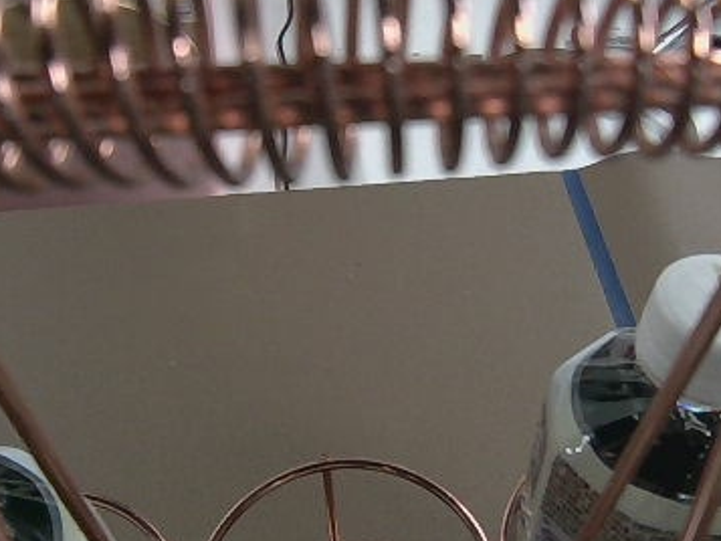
Input: Report the depth value at the point at x=29, y=253. Use inches.
Output: Approximately 20.2 in.
Input: How far is the point at x=110, y=110 from me, looking through this camera? Use inches.
Output: Approximately 3.0 in.
Input: In this picture, how far from the camera is the point at x=340, y=293? Use inches.
Output: Approximately 19.2 in.
Input: Determine whether the point at x=431, y=212 is located at a distance greater than 10 in from the camera.
Output: Yes.
